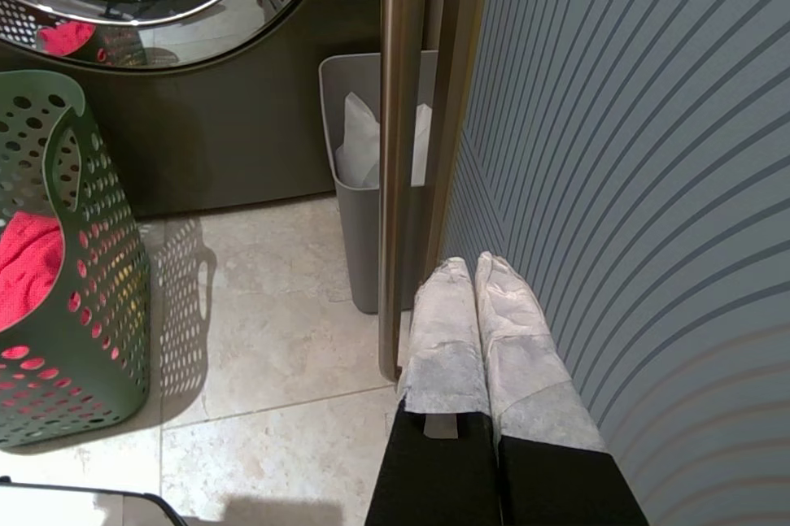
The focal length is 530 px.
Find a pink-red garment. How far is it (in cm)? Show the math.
Location: (63, 39)
Endpoints: (43, 44), (94, 31)
Apparent span = sqrt((94 - 43)^2 + (44 - 31)^2) = 53 px
Real span: about 6.3 cm
Depth = focal length * real span / apparent span = 530 * 6.3 / 53 = 63.0 cm
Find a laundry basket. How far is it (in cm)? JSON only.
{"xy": [31, 384], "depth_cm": 53.9}
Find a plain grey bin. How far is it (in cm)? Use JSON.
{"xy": [349, 71], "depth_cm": 72.5}
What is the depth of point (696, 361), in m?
0.216
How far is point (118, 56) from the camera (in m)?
0.658
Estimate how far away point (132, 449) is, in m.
0.703
